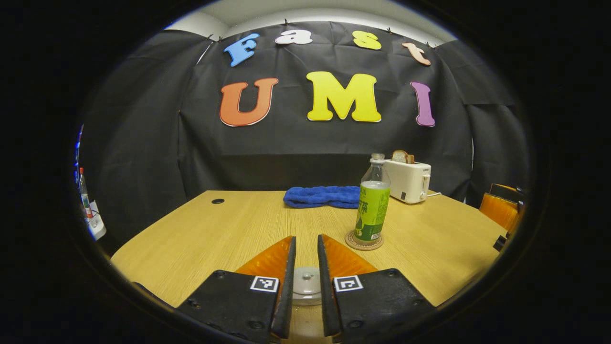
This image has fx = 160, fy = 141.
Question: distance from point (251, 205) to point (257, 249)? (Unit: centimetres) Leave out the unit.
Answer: 25

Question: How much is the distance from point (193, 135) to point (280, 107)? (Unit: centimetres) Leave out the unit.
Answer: 48

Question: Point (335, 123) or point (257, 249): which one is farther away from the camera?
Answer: point (335, 123)

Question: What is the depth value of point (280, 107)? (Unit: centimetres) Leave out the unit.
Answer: 60

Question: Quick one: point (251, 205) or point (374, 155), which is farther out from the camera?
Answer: point (251, 205)

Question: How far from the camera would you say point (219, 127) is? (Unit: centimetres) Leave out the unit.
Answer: 62

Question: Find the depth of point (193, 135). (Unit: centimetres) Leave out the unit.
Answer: 61

